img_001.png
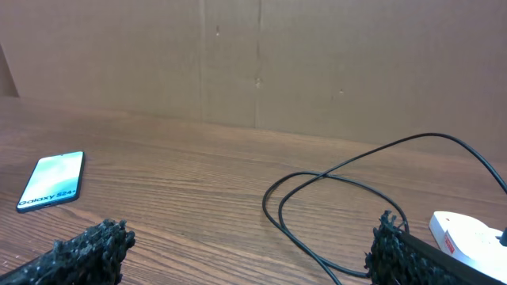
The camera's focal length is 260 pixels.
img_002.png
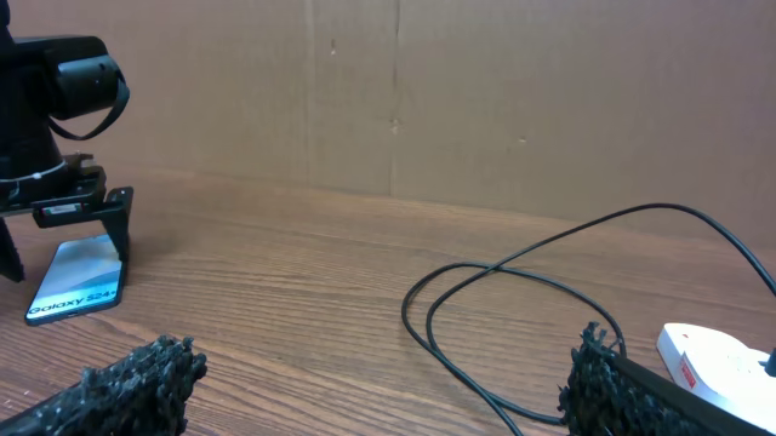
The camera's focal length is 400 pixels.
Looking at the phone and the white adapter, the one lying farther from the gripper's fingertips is the phone.
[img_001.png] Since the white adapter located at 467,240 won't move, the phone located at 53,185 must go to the right in the image to meet it.
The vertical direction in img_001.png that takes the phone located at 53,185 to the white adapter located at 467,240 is down.
